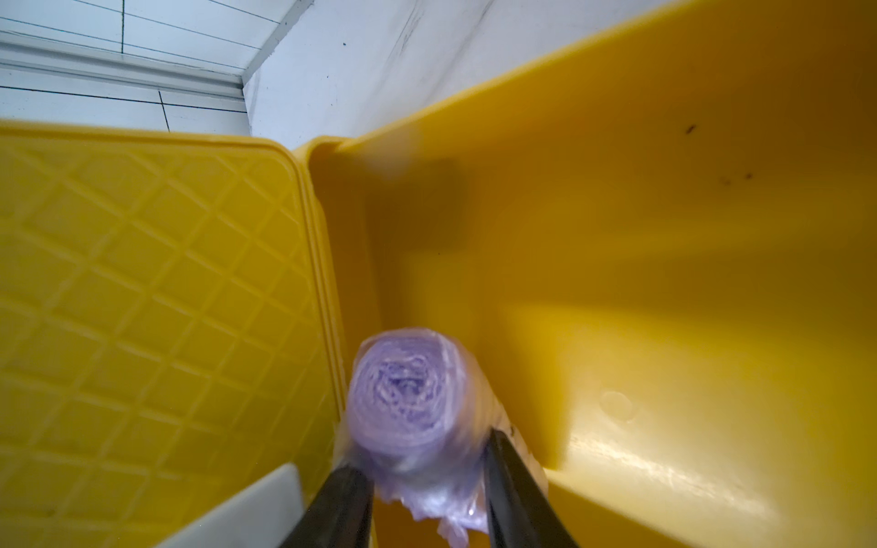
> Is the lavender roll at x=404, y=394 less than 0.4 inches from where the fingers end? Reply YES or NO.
NO.
